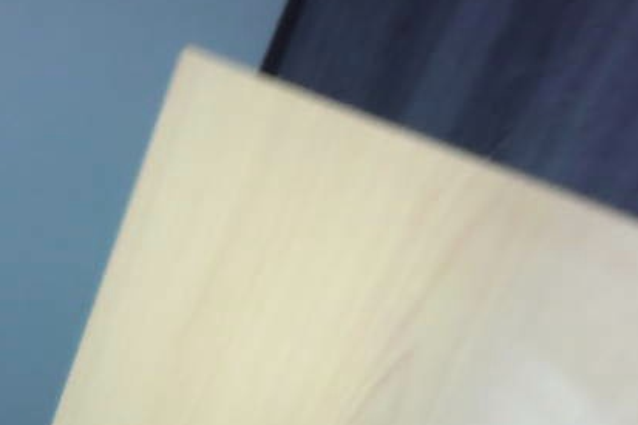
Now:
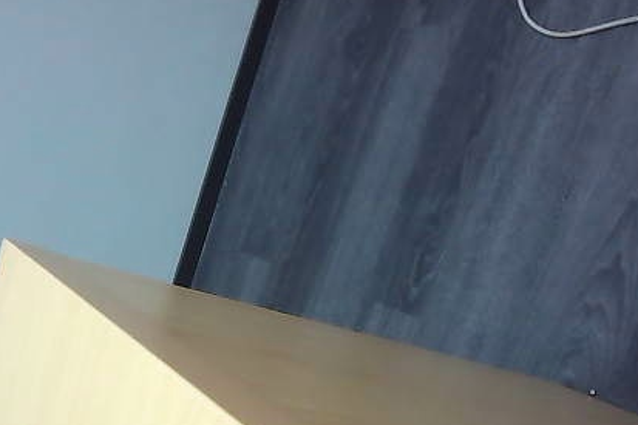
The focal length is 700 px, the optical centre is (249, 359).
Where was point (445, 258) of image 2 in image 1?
[522, 126]
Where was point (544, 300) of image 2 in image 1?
[617, 171]
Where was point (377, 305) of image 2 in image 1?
hidden
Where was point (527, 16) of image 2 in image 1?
out of view
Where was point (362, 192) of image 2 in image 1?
[441, 55]
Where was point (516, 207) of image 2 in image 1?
[601, 78]
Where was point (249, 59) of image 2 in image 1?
out of view
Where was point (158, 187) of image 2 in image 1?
[227, 38]
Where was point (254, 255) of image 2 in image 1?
hidden
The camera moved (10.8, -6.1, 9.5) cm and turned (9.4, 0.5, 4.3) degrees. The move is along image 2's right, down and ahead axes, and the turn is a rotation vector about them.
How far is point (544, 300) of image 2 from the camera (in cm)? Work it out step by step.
Match in image 1: (617, 171)
Lens distortion: small
With the camera's turn undone = (617, 171) rotated by (-9.4, -0.5, -4.3) degrees = (587, 265)
Disparity in x = 587 - 544 = 43 px
Pixels from centre = 587 - 249 = 338 px
Depth = (focal length × move right - pixels from centre × move ahead) / disparity = (700 × 10.8 - 338 × 9.5) / 43 = (7560 - 3211) / 43 = 4349 / 43 = 101.1 cm
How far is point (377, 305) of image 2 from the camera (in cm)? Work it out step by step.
Match in image 1: hidden, so can't triangulate
Estimated depth ≈ 130.5 cm
